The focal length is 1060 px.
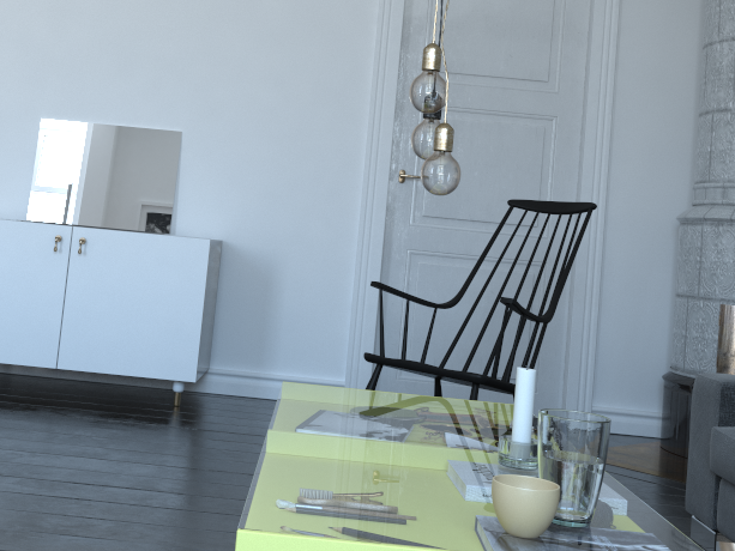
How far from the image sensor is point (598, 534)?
27.3ft

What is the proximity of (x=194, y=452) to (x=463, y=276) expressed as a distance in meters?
1.93

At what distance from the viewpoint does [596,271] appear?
5.15 m

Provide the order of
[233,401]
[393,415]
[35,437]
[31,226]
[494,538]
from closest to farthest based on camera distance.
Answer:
[35,437]
[31,226]
[233,401]
[393,415]
[494,538]

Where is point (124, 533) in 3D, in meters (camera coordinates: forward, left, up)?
(2.65, 0.60, -0.63)

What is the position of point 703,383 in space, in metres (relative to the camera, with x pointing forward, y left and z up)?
(3.16, -0.96, -0.30)

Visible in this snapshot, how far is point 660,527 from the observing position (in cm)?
864

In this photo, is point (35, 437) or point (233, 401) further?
point (233, 401)

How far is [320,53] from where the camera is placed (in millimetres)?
5091

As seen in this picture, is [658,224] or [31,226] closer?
[31,226]

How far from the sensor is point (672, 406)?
4.80 meters

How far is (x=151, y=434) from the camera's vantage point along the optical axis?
13.0 ft

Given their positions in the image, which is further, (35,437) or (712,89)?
(712,89)

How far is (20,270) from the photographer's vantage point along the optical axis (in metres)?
4.51

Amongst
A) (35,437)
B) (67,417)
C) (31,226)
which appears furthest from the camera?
(31,226)

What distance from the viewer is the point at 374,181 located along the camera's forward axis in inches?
200

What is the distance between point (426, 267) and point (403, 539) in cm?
368

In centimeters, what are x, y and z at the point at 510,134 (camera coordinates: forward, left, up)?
(519, -70, 69)

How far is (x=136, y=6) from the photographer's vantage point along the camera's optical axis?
199 inches

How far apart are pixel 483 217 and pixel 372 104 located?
774 mm

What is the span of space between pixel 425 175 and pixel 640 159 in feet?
11.5

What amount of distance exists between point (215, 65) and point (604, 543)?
5.15m

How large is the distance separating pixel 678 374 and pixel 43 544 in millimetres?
3139
